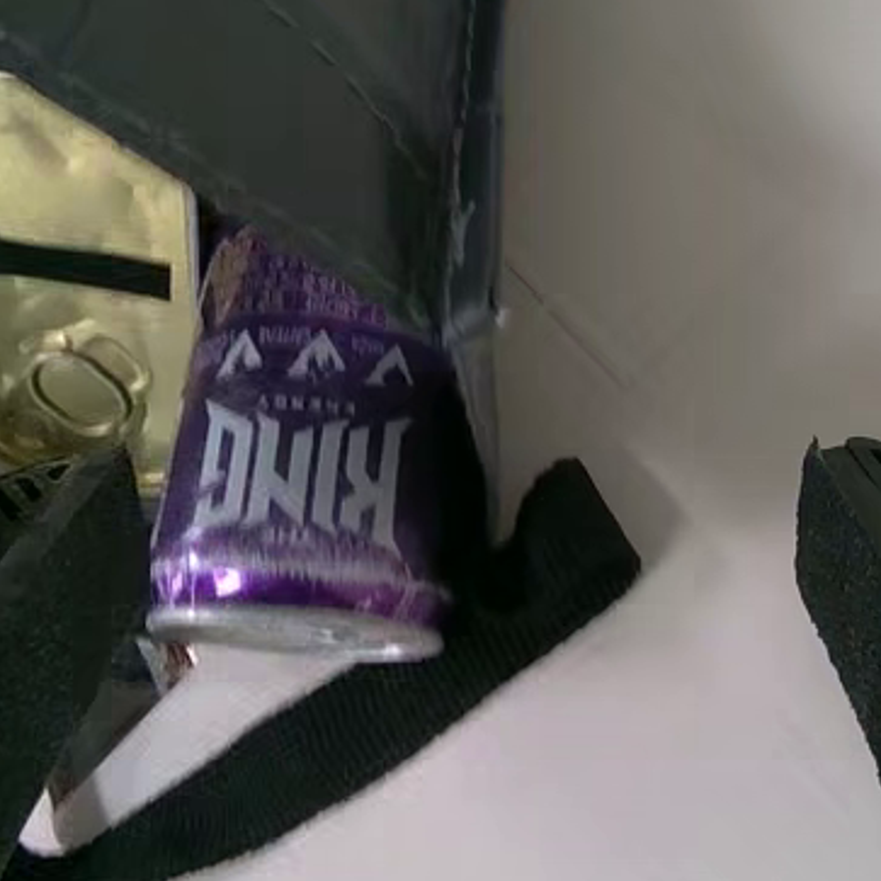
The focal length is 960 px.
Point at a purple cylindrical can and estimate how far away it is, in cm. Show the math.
Pixel: (304, 525)
Endpoints: (177, 430), (464, 460)
Size in the image = sqrt((464 - 177)^2 + (460 - 430)^2) = 289 px
Real size: about 5.2 cm
Depth = focal length * real size / size in the image = 960 * 5.2 / 289 = 17.3 cm
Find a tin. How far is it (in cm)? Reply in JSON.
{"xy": [57, 241], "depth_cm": 19.0}
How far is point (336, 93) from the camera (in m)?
0.116
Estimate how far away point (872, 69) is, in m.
0.188
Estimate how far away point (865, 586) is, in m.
0.095
